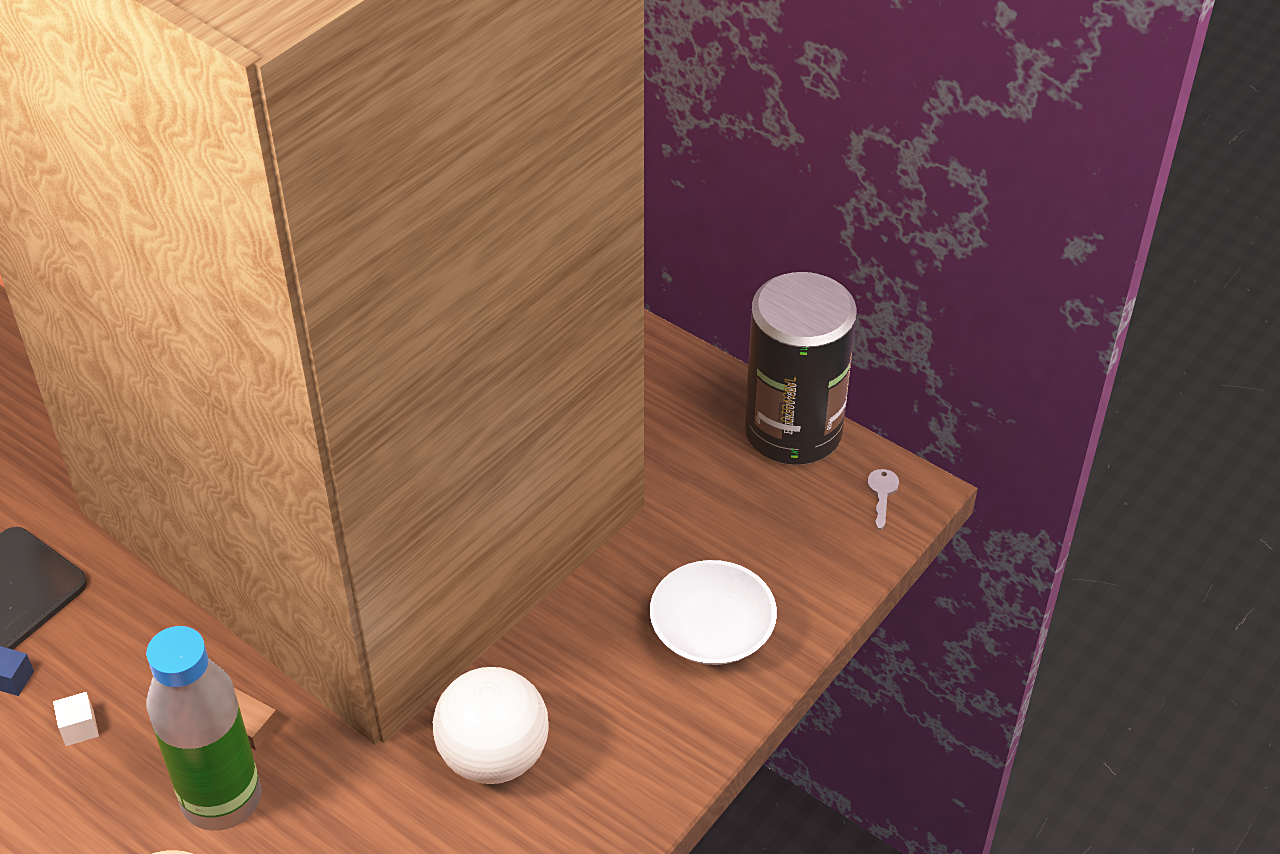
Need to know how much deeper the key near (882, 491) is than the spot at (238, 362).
About 0.32 m.
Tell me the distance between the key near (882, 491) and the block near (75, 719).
About 0.52 m.
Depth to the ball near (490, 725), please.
About 1.10 m.
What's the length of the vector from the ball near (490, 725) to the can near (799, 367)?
About 0.30 m.
